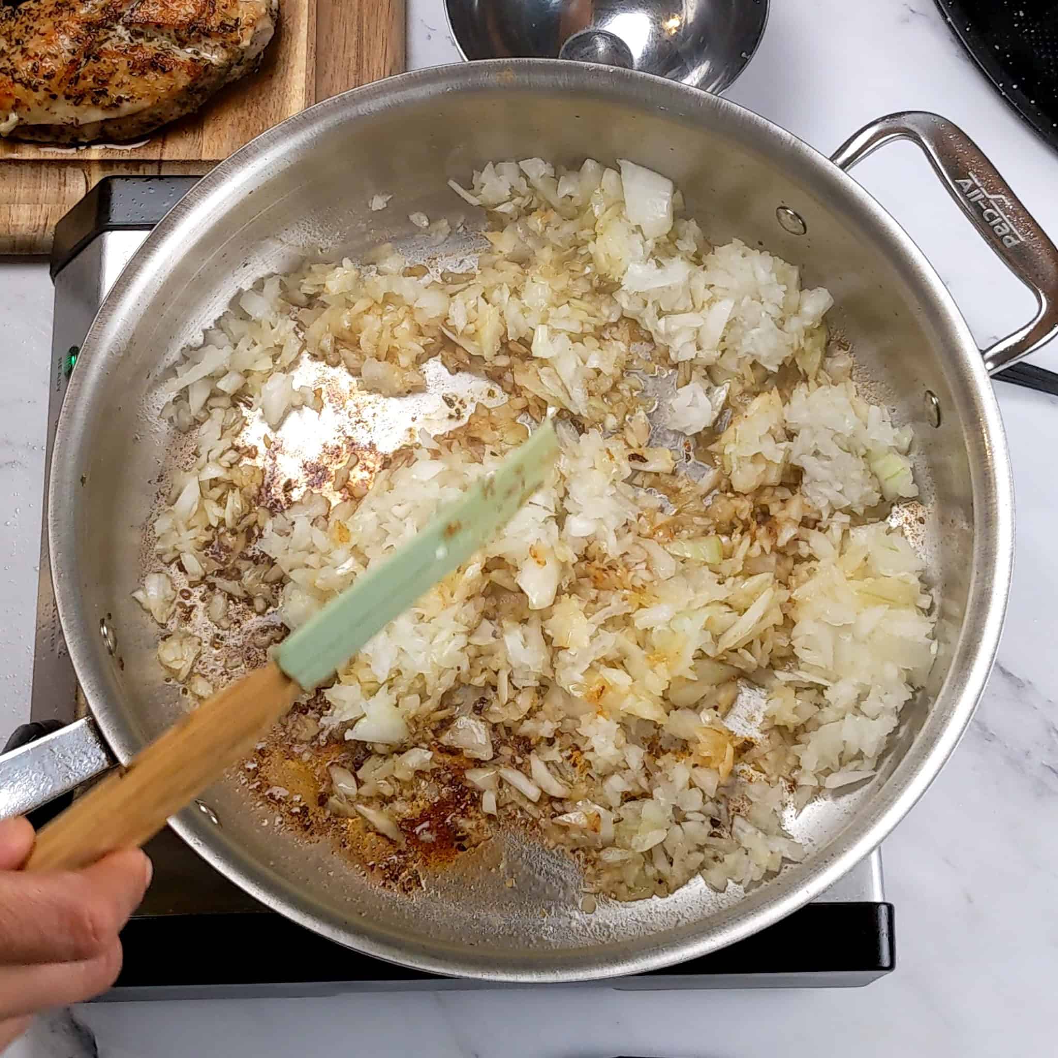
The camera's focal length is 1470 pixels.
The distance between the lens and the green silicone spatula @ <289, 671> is 18.5 in.
